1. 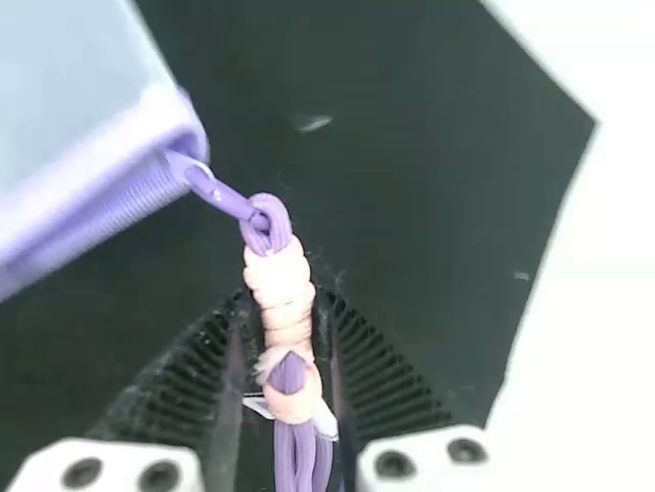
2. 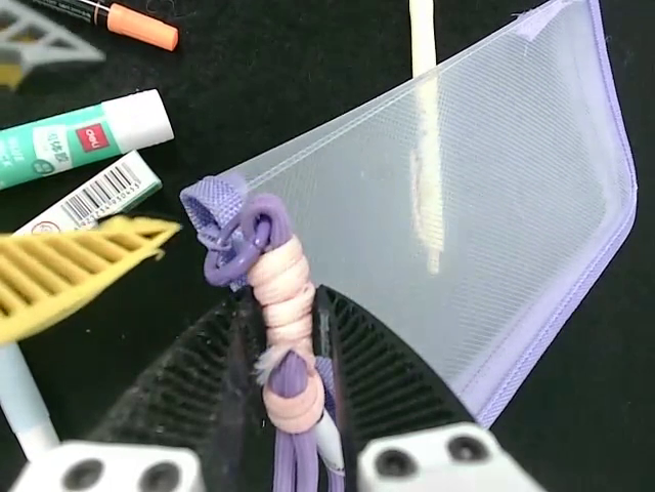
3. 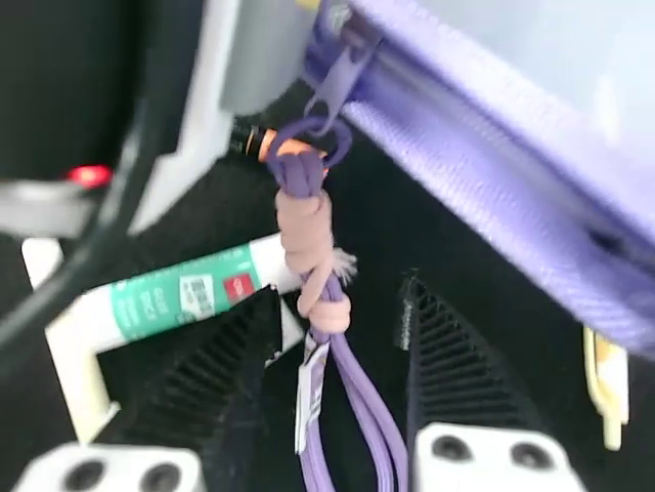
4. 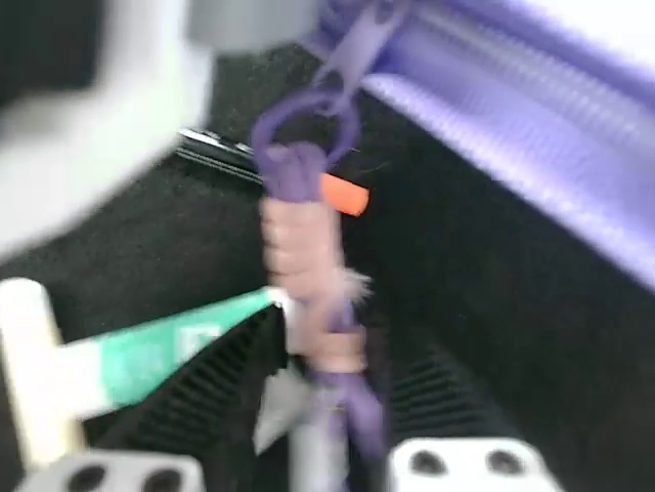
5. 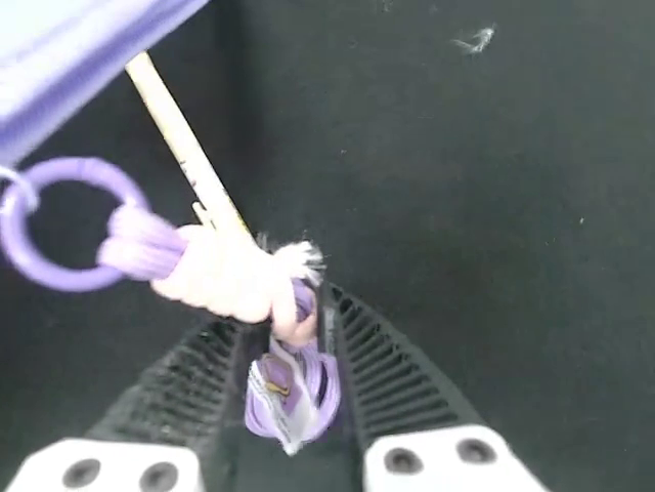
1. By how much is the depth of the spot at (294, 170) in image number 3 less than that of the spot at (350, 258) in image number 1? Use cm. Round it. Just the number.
20
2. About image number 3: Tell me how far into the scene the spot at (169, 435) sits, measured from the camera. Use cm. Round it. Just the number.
8
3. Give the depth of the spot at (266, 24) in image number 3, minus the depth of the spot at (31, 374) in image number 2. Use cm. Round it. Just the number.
-10
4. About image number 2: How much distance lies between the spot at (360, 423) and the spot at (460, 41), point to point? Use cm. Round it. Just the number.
21
